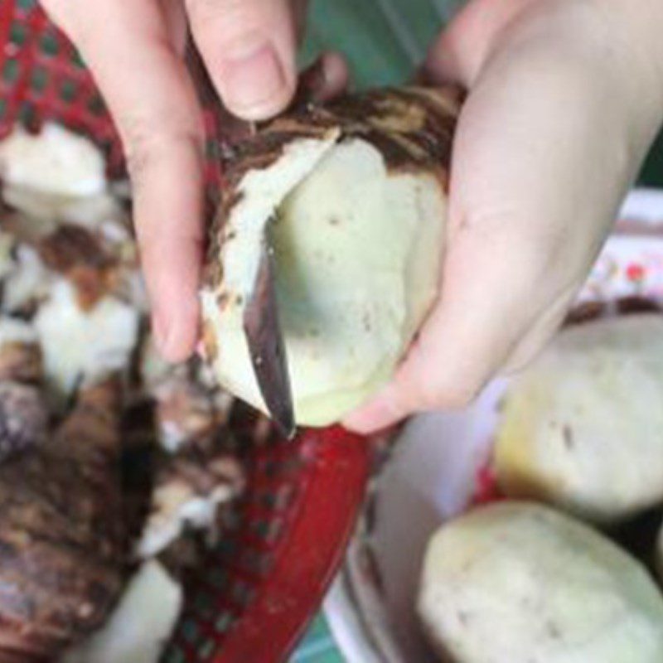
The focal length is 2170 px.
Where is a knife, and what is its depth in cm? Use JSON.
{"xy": [269, 342], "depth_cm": 47.6}
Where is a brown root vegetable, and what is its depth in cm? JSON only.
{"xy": [333, 241], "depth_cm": 51.3}
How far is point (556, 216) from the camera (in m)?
0.551
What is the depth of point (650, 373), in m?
0.662
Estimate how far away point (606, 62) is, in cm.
58.1
